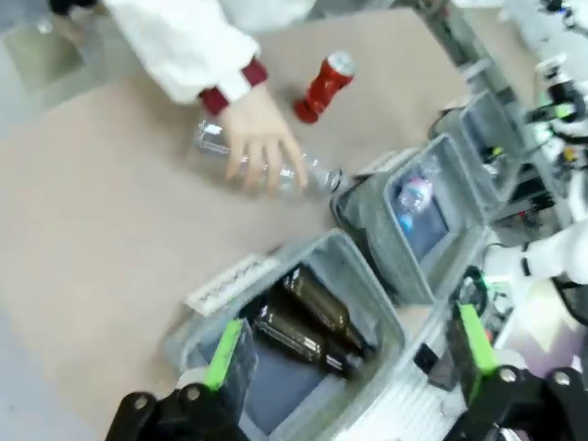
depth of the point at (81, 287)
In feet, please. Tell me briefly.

The point at (81, 287) is at a depth of 1.2ft.

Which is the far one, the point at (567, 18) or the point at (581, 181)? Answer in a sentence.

Between the point at (567, 18) and the point at (581, 181), the more distant from the lens is the point at (581, 181).

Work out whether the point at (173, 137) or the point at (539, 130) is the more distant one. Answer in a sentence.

From the camera's viewpoint, the farther of the point at (173, 137) and the point at (539, 130) is the point at (539, 130).

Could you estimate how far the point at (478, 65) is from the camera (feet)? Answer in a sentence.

Along the camera's viewing axis, the point at (478, 65) is 5.5ft out.

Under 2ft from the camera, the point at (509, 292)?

No.

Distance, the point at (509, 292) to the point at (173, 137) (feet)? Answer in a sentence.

The direct distance between the point at (509, 292) and the point at (173, 137) works out to 3.2ft.

